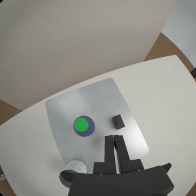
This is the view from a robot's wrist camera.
As the crow flies, the surface at <98, 20> to the block near <118, 122> is 58 centimetres.
The can near <73, 168> is at a depth of 19 centimetres.
The camera is separated from the block near <118, 122> by 31 centimetres.
The distance from the can near <73, 168> to the bottle near <83, 126> is 15 centimetres.
